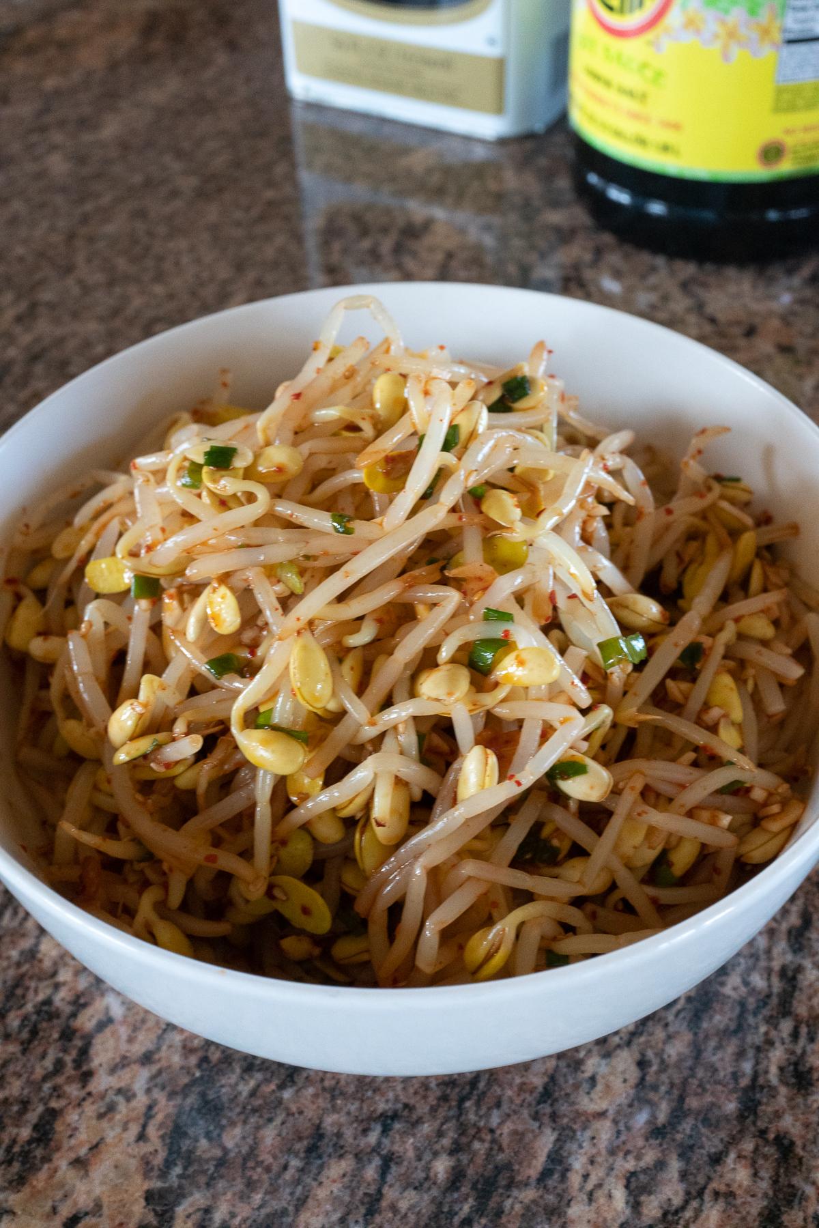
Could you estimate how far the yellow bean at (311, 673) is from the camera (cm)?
27.2

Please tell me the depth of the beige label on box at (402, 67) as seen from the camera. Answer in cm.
44.6

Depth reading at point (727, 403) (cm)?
32.2

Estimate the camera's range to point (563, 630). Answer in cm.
29.3

